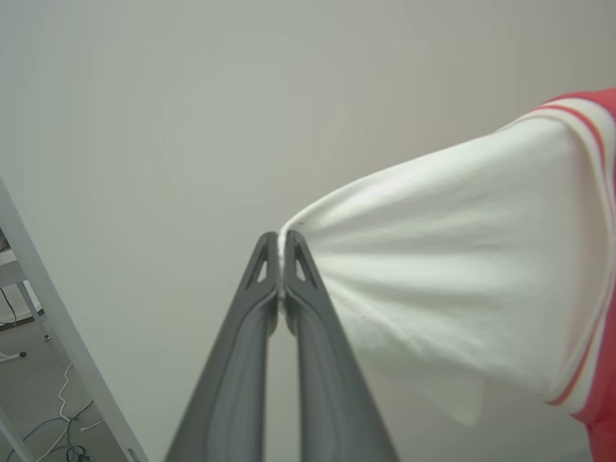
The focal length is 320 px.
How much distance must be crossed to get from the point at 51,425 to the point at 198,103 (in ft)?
4.643

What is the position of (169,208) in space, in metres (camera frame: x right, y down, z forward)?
(-0.125, -0.021, 0.270)

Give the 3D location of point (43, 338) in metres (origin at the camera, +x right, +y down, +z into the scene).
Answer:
(-1.605, 0.663, 1.703)

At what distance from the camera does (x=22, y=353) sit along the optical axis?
1537 millimetres

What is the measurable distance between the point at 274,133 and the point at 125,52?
133mm

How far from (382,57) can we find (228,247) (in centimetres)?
22.2

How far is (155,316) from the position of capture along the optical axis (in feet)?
1.063

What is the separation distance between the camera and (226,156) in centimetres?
26.7

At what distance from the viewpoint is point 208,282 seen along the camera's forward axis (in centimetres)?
32.1

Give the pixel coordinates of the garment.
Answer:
(468,275)

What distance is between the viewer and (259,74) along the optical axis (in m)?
0.252

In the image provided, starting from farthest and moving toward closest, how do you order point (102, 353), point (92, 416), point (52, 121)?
point (92, 416)
point (102, 353)
point (52, 121)

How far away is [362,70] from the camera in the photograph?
275 millimetres

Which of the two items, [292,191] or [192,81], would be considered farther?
[292,191]

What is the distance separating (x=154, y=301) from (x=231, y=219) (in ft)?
0.405

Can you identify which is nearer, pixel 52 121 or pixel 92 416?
pixel 52 121

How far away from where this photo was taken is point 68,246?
255mm

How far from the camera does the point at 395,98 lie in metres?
0.292
